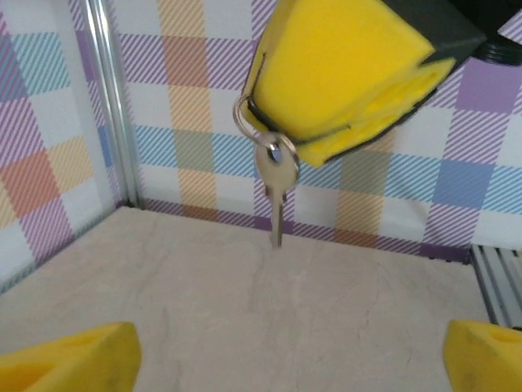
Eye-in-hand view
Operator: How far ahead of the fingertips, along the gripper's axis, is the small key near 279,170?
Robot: Something like 1.1 centimetres.
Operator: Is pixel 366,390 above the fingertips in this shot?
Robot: No.
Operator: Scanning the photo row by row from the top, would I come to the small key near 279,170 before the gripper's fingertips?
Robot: Yes.
